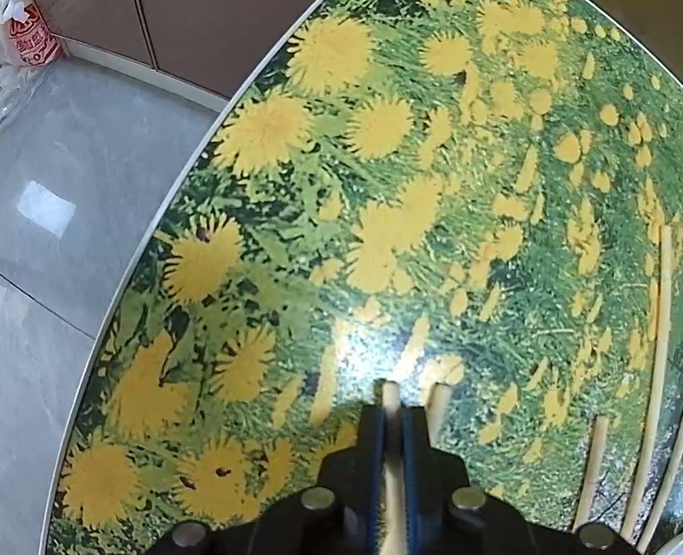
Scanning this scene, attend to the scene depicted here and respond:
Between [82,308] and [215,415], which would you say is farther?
[82,308]

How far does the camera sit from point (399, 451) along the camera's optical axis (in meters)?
0.116

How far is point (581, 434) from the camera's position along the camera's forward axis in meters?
0.138

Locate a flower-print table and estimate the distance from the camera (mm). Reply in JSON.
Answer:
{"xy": [333, 137], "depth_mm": 140}

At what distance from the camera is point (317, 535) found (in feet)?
0.230

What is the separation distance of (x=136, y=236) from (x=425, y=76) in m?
0.538

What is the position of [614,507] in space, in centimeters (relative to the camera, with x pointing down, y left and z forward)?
(10.3, -12.0, 13.6)

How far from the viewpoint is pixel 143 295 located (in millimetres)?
122

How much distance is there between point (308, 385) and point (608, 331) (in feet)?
0.405

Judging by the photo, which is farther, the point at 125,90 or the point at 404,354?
the point at 125,90

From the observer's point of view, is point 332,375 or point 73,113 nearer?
point 332,375

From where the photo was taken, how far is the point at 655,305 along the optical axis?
15.4cm

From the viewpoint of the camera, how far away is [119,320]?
12.0cm

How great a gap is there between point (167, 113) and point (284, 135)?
57.6 centimetres

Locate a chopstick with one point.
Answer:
(391, 462)

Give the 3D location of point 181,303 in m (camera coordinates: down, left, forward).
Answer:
(0.007, 0.050, 0.124)

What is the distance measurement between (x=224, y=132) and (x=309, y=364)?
0.083 metres

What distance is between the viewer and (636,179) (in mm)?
163

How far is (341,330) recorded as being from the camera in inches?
5.12
